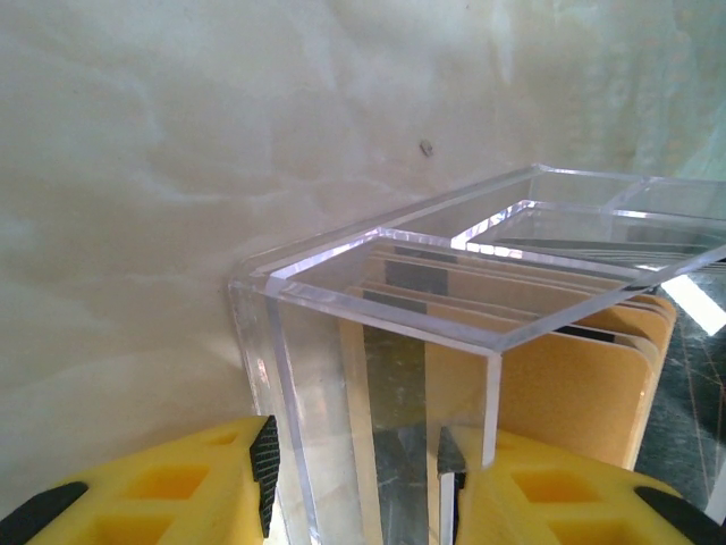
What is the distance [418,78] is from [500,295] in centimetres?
5.1

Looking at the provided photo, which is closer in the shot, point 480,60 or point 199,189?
point 199,189

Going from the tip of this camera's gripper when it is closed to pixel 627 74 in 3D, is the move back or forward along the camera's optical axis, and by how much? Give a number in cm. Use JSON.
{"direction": "forward", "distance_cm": 5.1}

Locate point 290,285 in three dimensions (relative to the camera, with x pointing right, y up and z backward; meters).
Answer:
(-0.012, -0.002, -0.080)

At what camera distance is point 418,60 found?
9.2 centimetres

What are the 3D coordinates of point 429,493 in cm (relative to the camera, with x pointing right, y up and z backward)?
(1.3, -3.9, -7.9)

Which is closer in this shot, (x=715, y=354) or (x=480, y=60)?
(x=715, y=354)

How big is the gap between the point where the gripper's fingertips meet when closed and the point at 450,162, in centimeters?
6.7

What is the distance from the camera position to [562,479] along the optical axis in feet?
0.227

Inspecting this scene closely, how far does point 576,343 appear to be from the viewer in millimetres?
71

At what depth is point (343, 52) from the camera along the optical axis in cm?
8.1

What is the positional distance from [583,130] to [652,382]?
0.097m

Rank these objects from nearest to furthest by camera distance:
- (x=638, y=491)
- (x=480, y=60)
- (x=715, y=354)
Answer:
(x=638, y=491) < (x=715, y=354) < (x=480, y=60)

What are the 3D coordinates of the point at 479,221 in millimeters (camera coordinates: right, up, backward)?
(28, 12, -102)

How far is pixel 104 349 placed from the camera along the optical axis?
7.3cm

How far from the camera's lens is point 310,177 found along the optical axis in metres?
0.086

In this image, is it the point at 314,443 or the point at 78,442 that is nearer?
the point at 78,442

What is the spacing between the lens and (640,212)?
98 millimetres

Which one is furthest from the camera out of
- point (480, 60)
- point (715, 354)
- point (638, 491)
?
point (480, 60)

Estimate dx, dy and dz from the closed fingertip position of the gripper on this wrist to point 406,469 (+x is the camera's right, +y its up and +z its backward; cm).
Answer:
(0.8, -0.1, 1.3)

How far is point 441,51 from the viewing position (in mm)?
95

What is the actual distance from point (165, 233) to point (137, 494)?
0.131 ft

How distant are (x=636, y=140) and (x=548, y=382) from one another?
13.1 centimetres

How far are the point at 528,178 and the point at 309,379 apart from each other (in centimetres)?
8.1

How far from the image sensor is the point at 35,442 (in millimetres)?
71

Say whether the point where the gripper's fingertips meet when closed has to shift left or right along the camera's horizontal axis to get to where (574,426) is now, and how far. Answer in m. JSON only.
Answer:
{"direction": "right", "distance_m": 0.036}

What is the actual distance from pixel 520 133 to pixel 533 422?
0.078 metres
